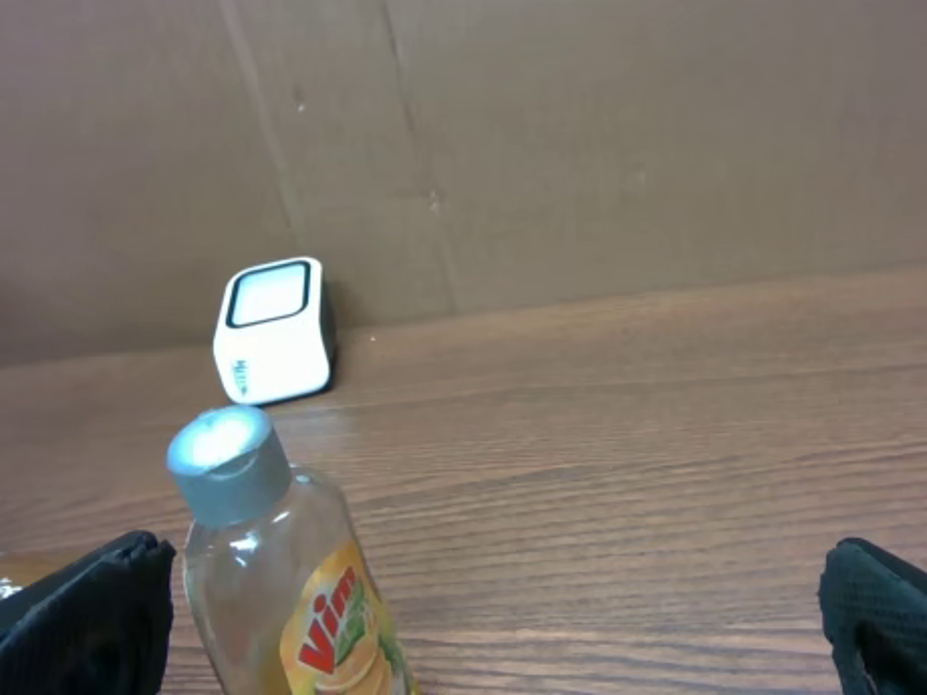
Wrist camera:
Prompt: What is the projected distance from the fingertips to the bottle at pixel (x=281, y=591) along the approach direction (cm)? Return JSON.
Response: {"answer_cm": 7.5}

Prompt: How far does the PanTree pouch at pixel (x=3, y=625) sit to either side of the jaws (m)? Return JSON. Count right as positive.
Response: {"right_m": -0.051}

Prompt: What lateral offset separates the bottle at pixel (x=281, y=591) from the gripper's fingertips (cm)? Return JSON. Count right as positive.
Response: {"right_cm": -7.0}

